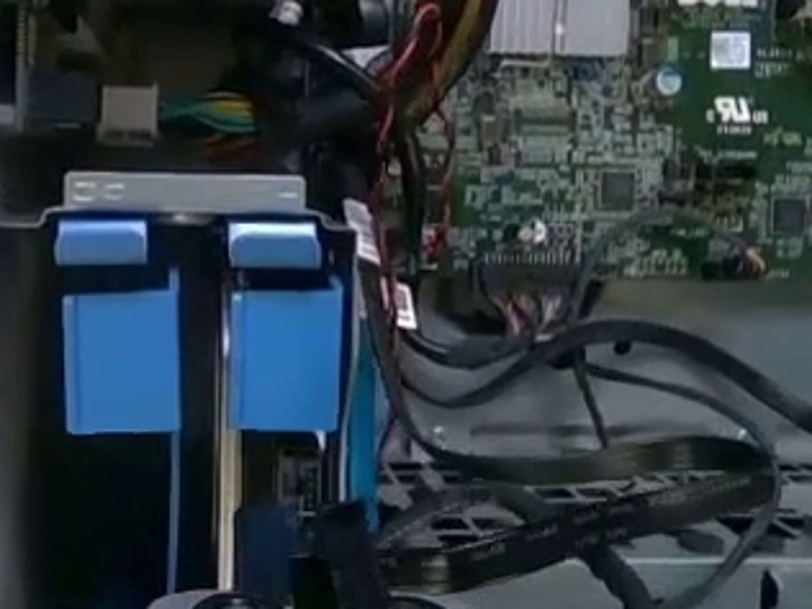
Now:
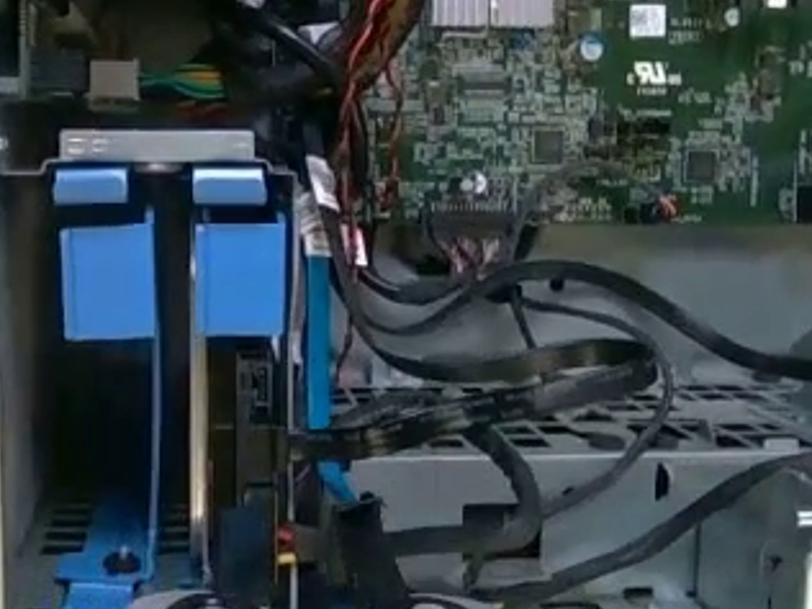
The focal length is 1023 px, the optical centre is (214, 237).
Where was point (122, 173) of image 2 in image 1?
[141, 226]
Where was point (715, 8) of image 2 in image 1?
[808, 38]
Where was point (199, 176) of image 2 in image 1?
[236, 231]
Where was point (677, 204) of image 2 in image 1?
[763, 258]
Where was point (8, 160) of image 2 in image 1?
[0, 208]
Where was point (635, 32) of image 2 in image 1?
[717, 63]
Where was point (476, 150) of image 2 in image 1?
[535, 194]
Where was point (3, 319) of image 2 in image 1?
out of view
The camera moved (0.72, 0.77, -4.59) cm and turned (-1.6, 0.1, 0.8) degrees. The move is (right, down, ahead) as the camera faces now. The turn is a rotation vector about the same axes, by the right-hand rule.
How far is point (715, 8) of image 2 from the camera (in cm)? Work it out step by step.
In image 1: (808, 38)
Lens distortion: too large to triangulate
Depth by eye ≈ 37.5 cm
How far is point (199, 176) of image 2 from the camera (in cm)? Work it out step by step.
In image 1: (236, 231)
Lens distortion: small
Corrected for the turn = (236, 231) rotated by (1.6, -0.1, -0.8) degrees = (234, 202)
Shift in x = 234 - 199 = 35 px
Pixels from centre = 234 - 214 = 20 px
Depth = (focal length × move right - pixels from centre × move ahead) / shift = (1023 × 0.72 - 20 × (-4.59)) / 35 = (736.56 - (-91.8)) / 35 = 828.36 / 35 = 23.7 cm
